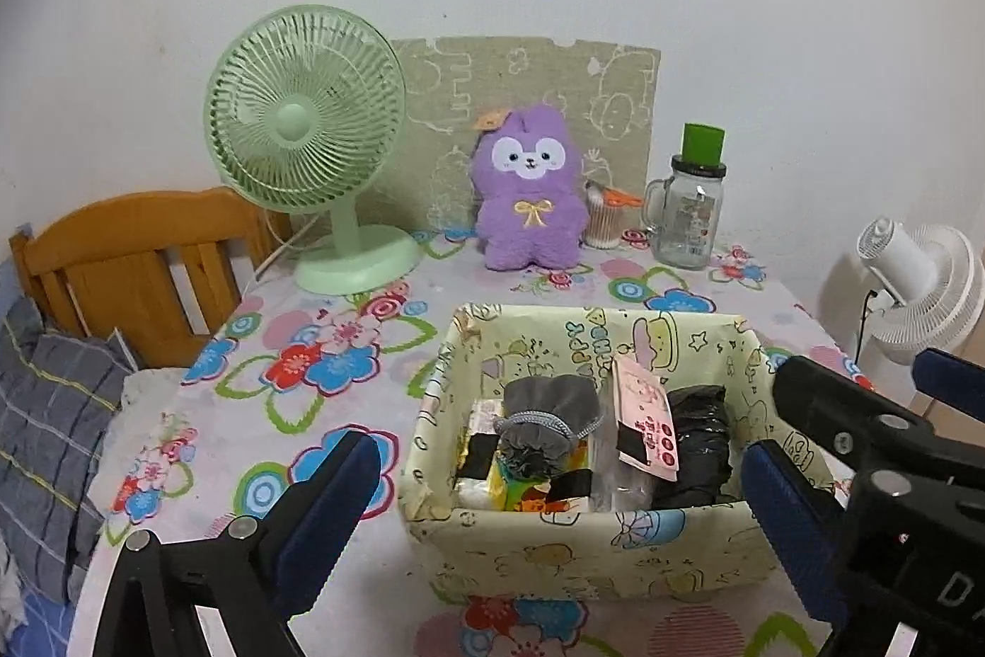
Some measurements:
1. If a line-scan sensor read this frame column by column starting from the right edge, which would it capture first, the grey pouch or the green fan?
the grey pouch
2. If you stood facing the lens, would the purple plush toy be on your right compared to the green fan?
no
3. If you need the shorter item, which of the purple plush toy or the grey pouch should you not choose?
the purple plush toy
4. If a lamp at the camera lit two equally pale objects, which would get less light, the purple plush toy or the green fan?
the purple plush toy
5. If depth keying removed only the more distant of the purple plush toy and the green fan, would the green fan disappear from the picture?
no
